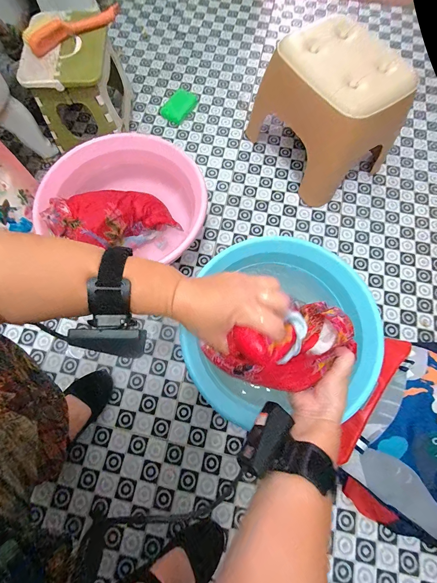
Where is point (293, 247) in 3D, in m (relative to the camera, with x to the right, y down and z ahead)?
(0.145, -0.085, 0.508)

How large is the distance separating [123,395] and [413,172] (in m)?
0.944

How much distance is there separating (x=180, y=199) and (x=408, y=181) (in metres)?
0.627

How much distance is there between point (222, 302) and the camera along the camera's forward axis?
0.244m

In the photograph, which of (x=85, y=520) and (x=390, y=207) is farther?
(x=390, y=207)

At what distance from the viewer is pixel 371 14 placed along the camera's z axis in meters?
0.950

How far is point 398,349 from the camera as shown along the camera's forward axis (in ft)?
1.642

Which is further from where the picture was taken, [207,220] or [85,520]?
[207,220]

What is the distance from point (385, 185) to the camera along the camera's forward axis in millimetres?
715

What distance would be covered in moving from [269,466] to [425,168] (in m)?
0.881

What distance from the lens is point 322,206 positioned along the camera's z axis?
0.694 metres

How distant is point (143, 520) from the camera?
0.485 meters

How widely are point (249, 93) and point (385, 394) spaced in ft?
2.977

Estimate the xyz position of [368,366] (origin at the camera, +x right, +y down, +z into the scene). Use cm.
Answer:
(25.6, 12.8, 44.7)

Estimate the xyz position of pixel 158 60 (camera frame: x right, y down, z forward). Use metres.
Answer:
(-0.197, -0.761, 0.862)

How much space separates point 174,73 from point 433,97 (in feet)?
2.696

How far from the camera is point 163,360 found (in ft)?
1.860

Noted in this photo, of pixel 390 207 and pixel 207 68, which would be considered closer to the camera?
pixel 390 207

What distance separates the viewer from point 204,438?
0.524 m

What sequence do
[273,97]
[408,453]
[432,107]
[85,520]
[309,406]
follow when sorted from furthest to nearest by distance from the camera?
[432,107], [273,97], [85,520], [408,453], [309,406]

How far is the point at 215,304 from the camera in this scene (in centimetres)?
24.6

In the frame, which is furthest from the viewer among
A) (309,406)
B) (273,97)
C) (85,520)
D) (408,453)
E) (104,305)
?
(273,97)

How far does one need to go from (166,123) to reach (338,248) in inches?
24.21
